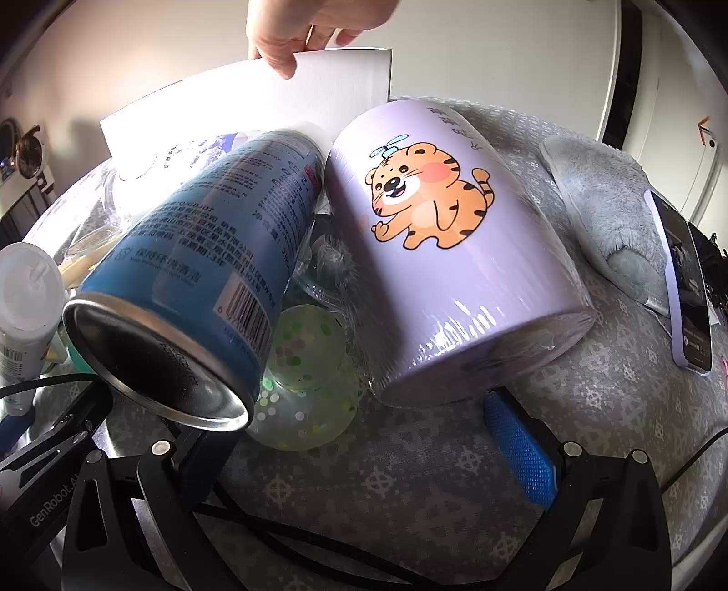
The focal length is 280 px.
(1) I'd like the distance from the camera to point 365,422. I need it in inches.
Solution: 4.0
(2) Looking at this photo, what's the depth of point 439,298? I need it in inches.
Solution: 2.5
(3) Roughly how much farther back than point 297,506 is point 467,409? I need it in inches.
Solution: 0.9
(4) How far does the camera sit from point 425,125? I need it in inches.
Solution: 3.3
